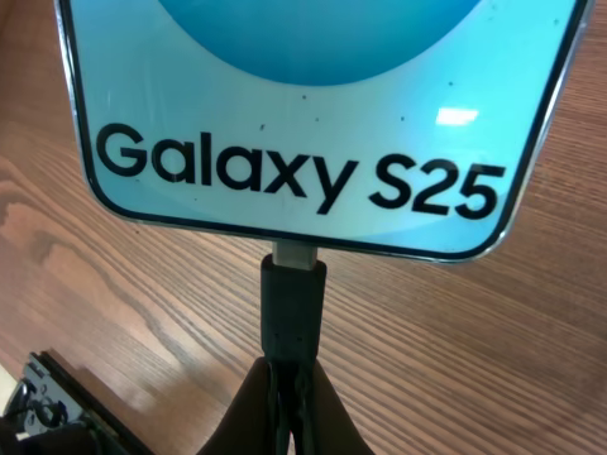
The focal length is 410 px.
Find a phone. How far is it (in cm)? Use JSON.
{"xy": [330, 124], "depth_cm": 6.1}
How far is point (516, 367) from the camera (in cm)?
27.4
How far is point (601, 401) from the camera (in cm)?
25.2
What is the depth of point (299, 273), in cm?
7.8
